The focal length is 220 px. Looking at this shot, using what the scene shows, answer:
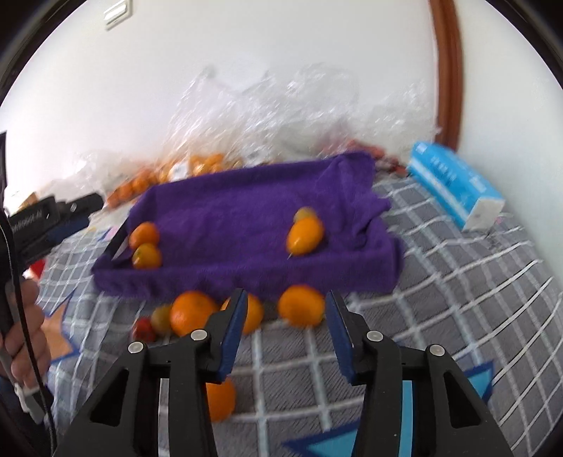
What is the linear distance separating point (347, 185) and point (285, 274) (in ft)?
0.503

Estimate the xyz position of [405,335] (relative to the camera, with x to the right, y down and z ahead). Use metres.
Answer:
(0.093, 0.075, 0.139)

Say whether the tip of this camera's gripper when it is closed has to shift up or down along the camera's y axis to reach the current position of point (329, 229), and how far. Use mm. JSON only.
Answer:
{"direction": "up", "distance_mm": 48}

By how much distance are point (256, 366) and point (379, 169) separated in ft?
1.102

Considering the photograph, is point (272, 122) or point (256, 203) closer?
point (256, 203)

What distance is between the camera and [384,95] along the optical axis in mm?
386

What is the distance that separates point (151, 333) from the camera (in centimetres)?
14.9

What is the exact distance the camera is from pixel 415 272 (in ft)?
0.577

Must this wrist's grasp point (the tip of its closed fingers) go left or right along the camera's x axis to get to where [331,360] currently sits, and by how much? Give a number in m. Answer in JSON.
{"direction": "right", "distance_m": 0.032}

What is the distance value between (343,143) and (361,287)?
26.5 cm

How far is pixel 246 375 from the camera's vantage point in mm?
133

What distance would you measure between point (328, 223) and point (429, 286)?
0.132 metres

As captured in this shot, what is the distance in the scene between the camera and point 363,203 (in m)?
0.215

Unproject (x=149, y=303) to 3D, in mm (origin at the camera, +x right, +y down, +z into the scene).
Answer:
(-141, 66, 185)

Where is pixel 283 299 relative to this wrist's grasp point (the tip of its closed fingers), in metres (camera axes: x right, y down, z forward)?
(-0.003, 0.008, 0.030)

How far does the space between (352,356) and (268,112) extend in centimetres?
36.3

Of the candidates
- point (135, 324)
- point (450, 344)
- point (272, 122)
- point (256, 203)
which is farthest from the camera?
point (272, 122)

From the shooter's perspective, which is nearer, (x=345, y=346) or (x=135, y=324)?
(x=345, y=346)

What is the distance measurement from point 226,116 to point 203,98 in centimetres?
5.9

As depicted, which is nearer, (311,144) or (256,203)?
(256,203)

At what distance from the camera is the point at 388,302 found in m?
0.166

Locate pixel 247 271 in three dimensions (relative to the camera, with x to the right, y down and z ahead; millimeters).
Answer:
(-30, 25, 167)

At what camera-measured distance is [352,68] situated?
350 mm

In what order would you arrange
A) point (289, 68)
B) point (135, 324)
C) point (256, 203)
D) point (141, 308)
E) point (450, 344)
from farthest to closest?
point (289, 68)
point (256, 203)
point (141, 308)
point (135, 324)
point (450, 344)

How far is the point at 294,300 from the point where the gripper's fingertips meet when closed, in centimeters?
2.7

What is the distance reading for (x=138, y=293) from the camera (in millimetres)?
179

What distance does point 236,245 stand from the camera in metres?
0.236
